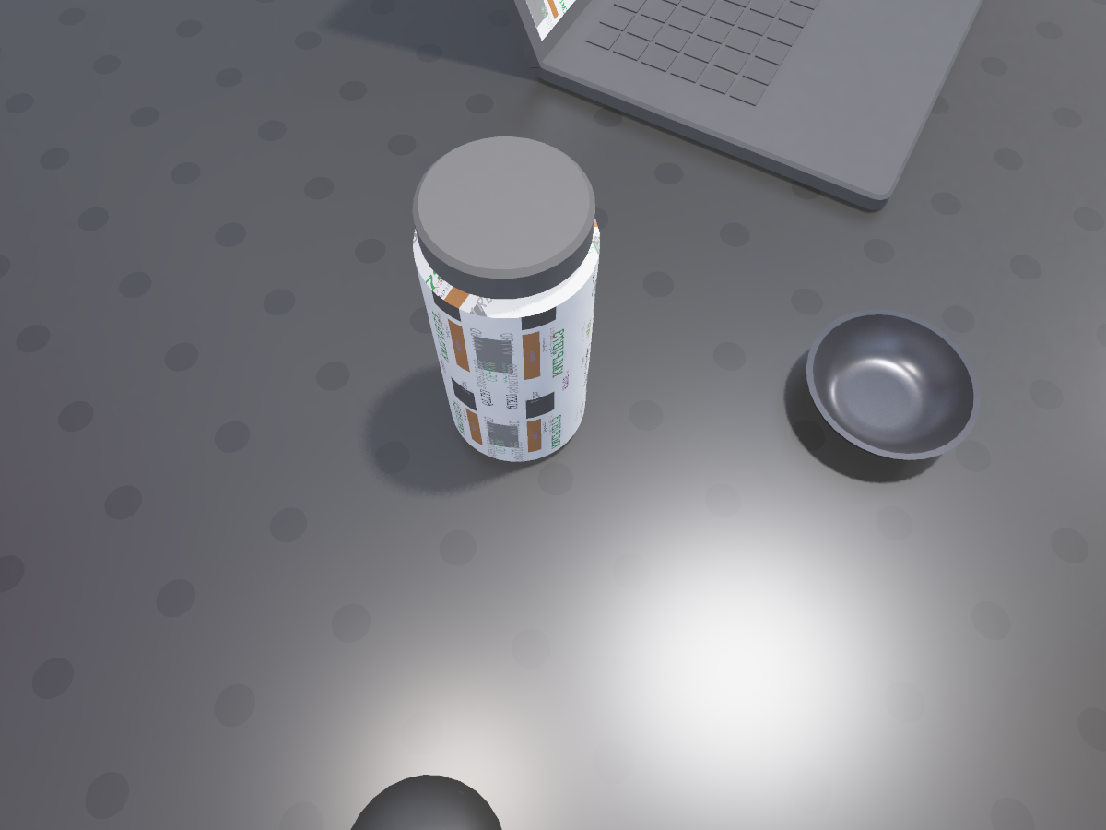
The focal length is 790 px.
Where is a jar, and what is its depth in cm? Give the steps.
Position in the image: (510, 290)
Edge pixels: (424, 299), (594, 299)
Span in the image = 594 - 424 = 170 px
True span: about 5.9 cm
Distance from the camera = focal length * true span / span in the image = 790 * 5.9 / 170 = 27.4 cm
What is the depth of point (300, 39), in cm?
49.8
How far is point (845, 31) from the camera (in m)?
0.487
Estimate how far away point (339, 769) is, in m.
0.312
